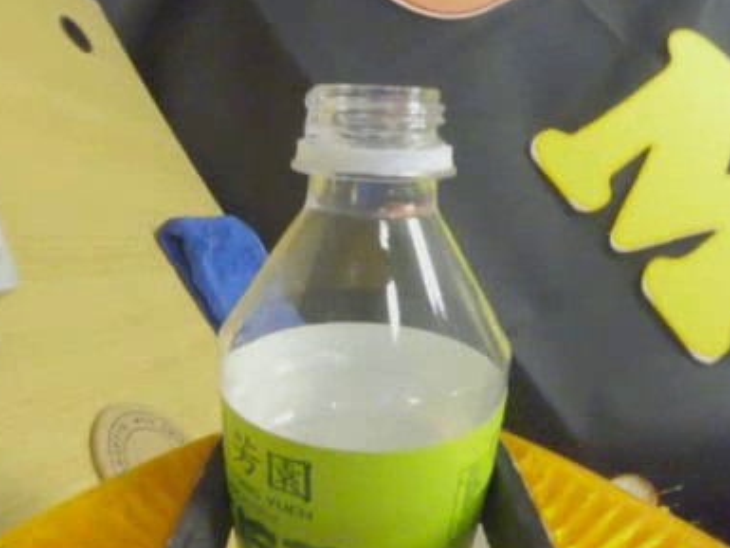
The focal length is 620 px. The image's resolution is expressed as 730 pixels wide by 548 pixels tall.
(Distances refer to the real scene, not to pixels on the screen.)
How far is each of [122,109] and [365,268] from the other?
0.62 metres

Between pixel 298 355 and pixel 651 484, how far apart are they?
665 millimetres

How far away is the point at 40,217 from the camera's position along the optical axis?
1.264 ft

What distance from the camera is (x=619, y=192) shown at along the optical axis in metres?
0.67

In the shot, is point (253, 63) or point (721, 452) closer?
point (721, 452)

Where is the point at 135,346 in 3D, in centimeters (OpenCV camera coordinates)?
(-15.6, 6.0, 39.6)

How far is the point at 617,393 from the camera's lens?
63.8 cm

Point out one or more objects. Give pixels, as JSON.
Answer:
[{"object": "water bottle", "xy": [366, 423]}]

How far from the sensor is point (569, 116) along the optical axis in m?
0.69

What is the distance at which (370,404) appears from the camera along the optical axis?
11.0cm

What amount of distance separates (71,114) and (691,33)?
30.45 inches

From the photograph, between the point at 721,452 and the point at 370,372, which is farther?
the point at 721,452

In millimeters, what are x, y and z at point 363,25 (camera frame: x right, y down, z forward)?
(-3, -369, 739)

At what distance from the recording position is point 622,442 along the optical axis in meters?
0.63

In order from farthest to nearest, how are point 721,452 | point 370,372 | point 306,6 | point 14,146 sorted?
point 306,6, point 721,452, point 14,146, point 370,372

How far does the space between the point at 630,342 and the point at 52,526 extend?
0.65 metres

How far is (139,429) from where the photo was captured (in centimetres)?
33.7

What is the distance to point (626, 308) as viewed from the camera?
0.65 m
